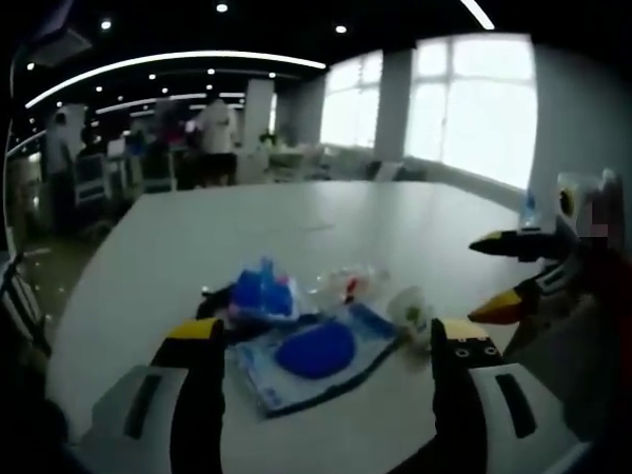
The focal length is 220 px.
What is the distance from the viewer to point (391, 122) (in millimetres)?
2827

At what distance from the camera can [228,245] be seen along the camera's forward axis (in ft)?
1.722

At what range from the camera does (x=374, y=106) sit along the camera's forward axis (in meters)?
3.095

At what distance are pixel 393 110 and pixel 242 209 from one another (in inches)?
116.36

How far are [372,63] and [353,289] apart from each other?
4.025 m

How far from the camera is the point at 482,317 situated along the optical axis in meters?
0.139

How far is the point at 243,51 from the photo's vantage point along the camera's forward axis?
9.378 feet

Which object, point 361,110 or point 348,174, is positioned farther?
point 361,110

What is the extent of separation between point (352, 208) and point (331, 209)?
93mm

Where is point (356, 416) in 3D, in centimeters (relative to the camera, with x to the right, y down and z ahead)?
(4.2, 20.2, 18.7)

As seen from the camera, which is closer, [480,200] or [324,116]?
[480,200]

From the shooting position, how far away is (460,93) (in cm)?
179.4

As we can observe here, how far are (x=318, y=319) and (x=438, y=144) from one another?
2.774 metres

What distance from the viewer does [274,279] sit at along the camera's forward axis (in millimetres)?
400

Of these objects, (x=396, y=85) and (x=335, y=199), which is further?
(x=396, y=85)

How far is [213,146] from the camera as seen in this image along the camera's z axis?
7.665ft

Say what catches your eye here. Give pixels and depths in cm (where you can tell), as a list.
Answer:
- blue packet [315, 351]: 26.6 cm
- table [296, 217]: 73.5 cm
- paper cup [412, 309]: 28.4 cm
- dark cord [214, 301]
- smaller blue pouch [262, 291]: 31.2 cm
- clear wrapper [349, 283]

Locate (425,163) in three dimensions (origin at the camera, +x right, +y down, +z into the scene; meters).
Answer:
(1.389, -0.929, 2.506)
